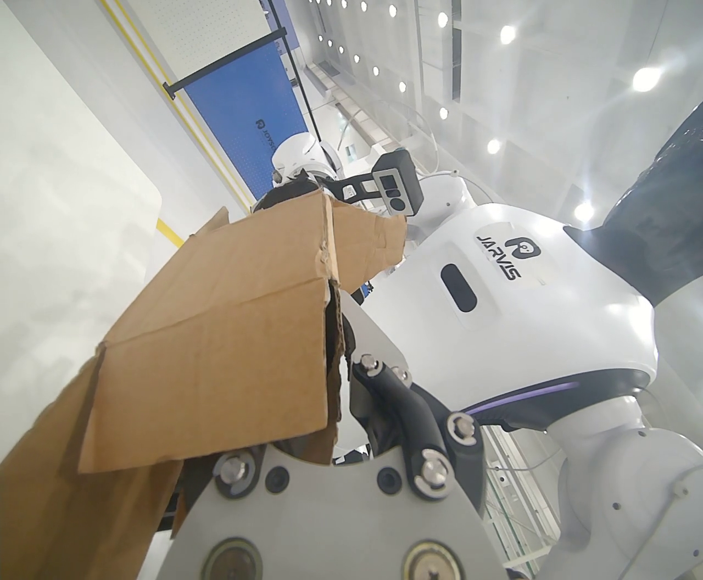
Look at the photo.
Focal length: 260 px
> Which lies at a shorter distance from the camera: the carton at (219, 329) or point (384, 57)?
the carton at (219, 329)
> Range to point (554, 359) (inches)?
9.4 in
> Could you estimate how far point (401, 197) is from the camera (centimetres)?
28.3 cm
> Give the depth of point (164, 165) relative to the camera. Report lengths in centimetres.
183.1 cm
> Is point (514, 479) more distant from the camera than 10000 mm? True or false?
false
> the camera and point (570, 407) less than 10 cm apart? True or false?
false
